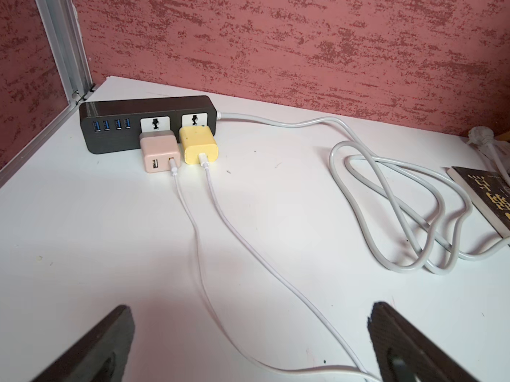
Input: find the forward offset of the yellow charger at pixel (197,136) from the fingertips along the tool axis
Output: Approximately 23.7 cm.
Input: The yellow charger at pixel (197,136) on the left side of the tool?
Output: Yes.
